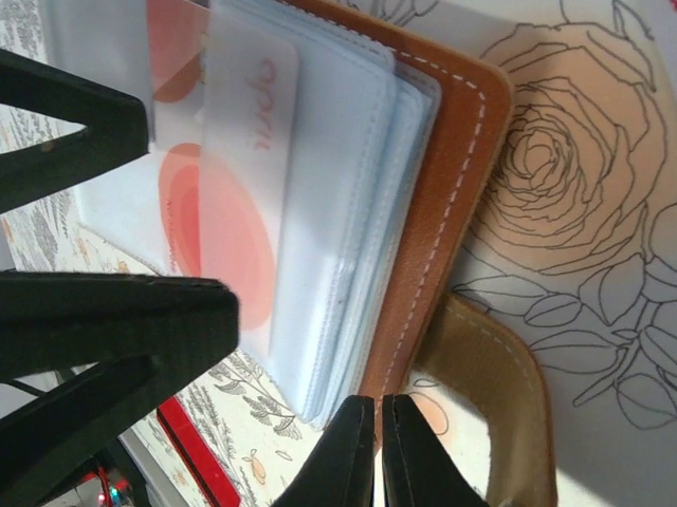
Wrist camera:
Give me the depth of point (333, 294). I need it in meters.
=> 0.095 m.
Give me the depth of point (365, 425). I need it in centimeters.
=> 7.8 cm.
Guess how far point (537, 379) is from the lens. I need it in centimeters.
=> 7.8 cm.
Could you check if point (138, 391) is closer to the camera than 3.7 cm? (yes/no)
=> No.
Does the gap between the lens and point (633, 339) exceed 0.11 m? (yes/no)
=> No.
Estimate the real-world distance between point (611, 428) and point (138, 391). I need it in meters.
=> 0.080 m.
